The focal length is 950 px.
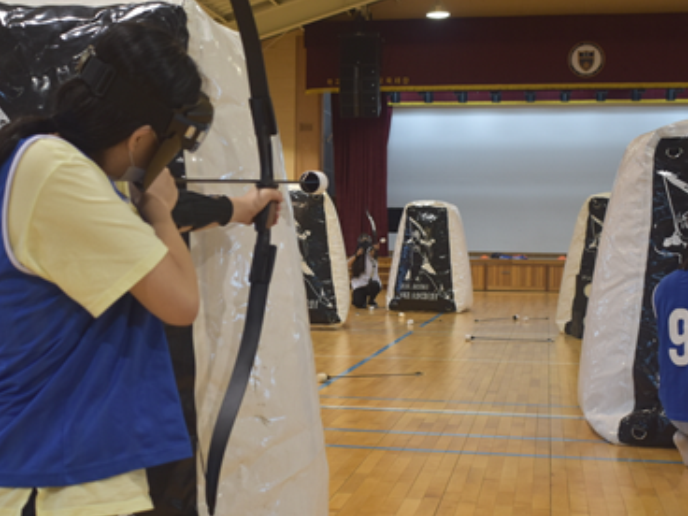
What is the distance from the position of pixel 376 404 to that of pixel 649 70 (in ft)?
37.3

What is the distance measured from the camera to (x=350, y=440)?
420cm

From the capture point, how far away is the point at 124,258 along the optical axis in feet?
3.77

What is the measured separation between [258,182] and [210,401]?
1.72 ft

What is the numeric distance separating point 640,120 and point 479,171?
9.12 ft

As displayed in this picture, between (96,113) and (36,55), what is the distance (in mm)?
957

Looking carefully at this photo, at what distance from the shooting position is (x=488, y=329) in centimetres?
947

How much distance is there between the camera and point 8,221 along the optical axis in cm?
114

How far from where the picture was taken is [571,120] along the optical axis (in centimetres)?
1669

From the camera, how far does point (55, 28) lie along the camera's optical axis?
2074mm

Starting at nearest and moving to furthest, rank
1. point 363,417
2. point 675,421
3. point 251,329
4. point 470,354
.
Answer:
point 251,329 < point 675,421 < point 363,417 < point 470,354

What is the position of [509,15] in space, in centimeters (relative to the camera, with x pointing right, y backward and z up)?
(263, -1556, 385)

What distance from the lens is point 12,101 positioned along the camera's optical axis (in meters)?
2.08

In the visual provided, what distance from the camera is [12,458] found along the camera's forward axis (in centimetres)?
115

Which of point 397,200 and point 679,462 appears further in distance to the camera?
point 397,200

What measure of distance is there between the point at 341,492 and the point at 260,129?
5.93 feet

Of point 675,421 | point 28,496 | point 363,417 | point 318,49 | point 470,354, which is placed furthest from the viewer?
point 318,49

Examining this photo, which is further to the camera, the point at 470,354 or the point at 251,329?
the point at 470,354

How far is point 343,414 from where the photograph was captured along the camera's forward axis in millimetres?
4840

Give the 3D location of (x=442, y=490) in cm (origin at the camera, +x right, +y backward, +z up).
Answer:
(35, -334, -82)

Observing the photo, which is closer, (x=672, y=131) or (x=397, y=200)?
(x=672, y=131)

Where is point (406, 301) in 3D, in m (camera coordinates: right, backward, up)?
(0.75, -11.52, -0.53)

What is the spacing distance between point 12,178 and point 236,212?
1.90 ft
